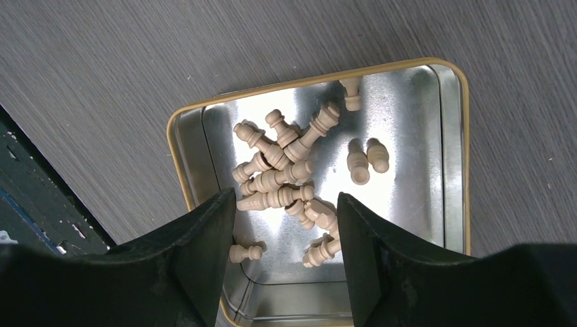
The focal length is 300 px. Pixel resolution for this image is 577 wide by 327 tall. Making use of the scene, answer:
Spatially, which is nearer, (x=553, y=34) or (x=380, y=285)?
(x=380, y=285)

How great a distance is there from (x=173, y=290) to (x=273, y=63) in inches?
7.25

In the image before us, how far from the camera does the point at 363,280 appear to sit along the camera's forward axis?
9.7 centimetres

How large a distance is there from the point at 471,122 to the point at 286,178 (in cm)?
14.2

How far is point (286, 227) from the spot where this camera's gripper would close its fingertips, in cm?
12.0

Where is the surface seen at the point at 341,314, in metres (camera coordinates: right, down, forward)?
(0.045, 0.132, 0.259)

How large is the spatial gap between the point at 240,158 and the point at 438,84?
0.524 ft

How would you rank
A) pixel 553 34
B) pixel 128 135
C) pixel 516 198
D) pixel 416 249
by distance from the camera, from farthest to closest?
pixel 128 135, pixel 516 198, pixel 553 34, pixel 416 249

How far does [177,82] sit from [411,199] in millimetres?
214

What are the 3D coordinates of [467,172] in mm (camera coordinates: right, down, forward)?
(133, 6, 219)

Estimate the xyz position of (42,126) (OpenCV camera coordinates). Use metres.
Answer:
(-0.231, -0.035, 0.271)

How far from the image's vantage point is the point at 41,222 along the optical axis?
0.309 meters

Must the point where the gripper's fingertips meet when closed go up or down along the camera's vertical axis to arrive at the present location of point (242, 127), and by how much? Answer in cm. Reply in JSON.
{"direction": "up", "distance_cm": 4.5}

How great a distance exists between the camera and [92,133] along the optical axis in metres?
0.266

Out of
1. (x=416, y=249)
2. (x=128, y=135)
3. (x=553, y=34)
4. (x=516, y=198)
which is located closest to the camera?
(x=416, y=249)

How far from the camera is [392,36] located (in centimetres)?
20.3

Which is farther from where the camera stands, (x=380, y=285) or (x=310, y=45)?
(x=310, y=45)

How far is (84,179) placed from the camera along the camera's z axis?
0.931ft

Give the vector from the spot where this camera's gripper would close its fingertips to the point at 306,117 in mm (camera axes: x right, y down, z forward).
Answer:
(16, -53, 81)

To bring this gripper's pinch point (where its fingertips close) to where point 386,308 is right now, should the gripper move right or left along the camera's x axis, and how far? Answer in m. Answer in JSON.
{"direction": "right", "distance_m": 0.027}

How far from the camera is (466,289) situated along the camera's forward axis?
0.046 metres

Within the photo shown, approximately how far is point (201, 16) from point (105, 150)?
0.151 meters

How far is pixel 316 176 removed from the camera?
245mm

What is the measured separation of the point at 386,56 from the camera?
208 mm

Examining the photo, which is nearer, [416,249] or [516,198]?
[416,249]

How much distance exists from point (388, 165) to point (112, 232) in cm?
27.7

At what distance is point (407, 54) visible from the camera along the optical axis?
0.674 feet
